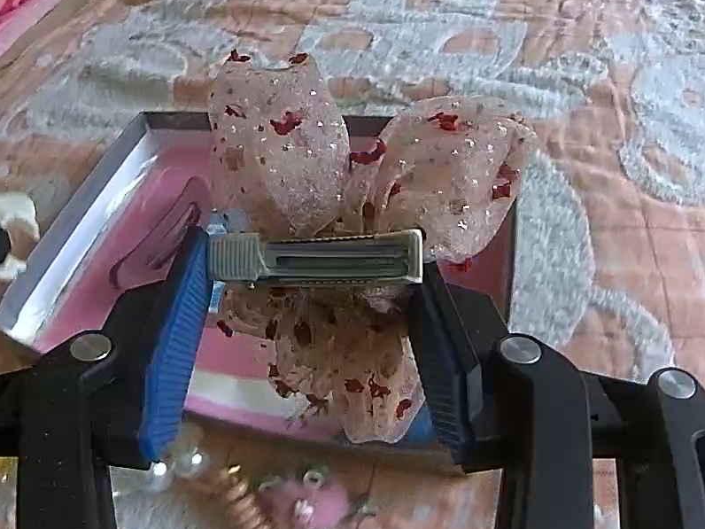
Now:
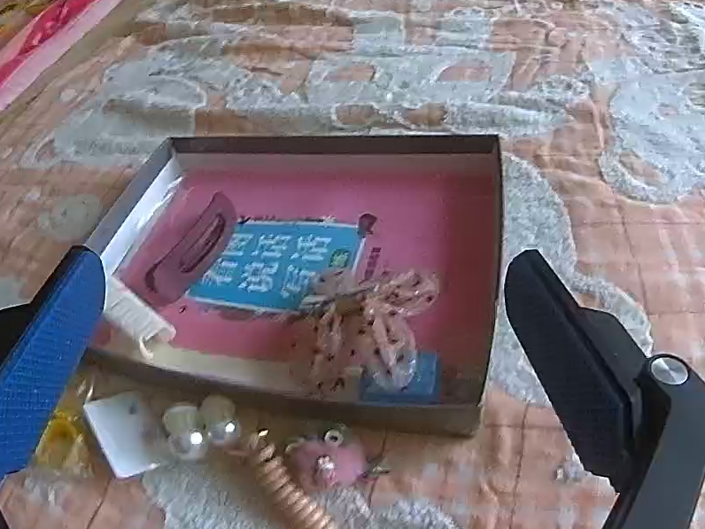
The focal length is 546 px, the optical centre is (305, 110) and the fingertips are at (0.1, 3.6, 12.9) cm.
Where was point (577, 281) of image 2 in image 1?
[596, 296]
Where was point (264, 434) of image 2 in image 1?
[235, 470]
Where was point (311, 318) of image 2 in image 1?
[290, 335]
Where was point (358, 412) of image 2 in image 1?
[341, 449]
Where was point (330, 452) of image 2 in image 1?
[308, 495]
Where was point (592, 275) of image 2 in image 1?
[613, 289]
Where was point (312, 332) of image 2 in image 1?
[291, 352]
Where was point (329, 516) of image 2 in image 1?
out of view
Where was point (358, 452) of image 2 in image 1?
[340, 493]
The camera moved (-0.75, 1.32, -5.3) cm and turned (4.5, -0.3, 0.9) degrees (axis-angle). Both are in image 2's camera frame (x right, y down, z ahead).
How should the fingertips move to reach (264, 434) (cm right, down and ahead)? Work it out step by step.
In image 1: (235, 470)
Lens distortion: too large to triangulate
Estimated depth ≈ 25.3 cm
Right of the camera ≈ -2.2 cm
Down from the camera ≈ 17.3 cm
From the fingertips = (right, down, depth) − fingertips = (-2.2, 17.3, 25.3) − (0.1, 3.6, 12.9) = (-2.3, 13.7, 12.4) cm
Between the fingers? no
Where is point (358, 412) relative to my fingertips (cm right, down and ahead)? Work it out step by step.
In image 1: (341, 449)
Lens distortion: too large to triangulate
Estimated depth ≈ 25.4 cm
Right of the camera ≈ 2.8 cm
Down from the camera ≈ 15.9 cm
From the fingertips = (right, down, depth) − fingertips = (2.8, 15.9, 25.4) − (0.1, 3.6, 12.9) = (2.7, 12.3, 12.5) cm
Between the fingers? no
